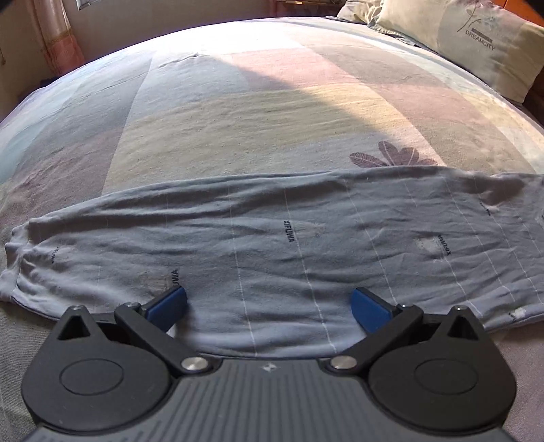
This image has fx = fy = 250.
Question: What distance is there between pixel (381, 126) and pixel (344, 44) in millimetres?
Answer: 431 mm.

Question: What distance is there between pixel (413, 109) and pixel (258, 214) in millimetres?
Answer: 280 mm.

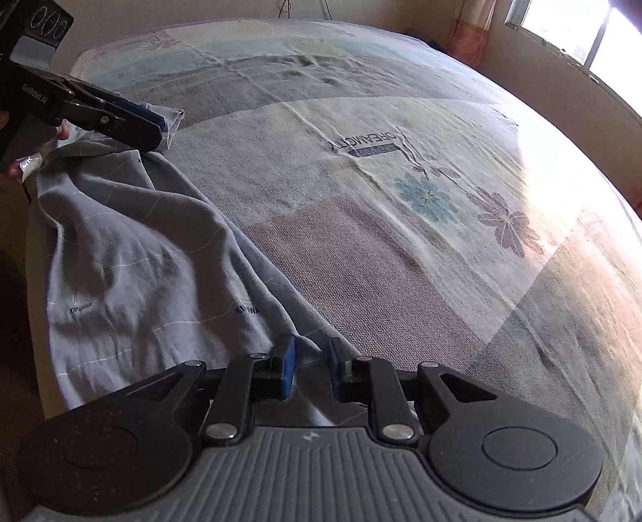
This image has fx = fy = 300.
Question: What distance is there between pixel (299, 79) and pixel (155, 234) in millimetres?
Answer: 362 mm.

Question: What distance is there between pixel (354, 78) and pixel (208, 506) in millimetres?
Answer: 577 mm.

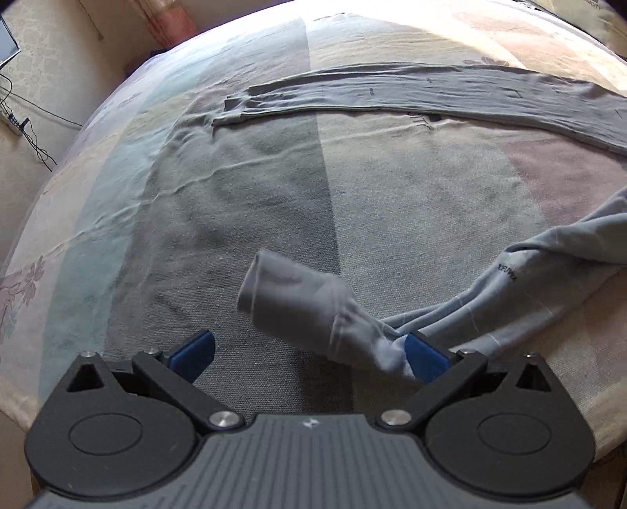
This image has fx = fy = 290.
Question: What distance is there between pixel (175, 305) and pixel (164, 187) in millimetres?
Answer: 171 mm.

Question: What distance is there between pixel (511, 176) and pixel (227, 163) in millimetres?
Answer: 286 mm.

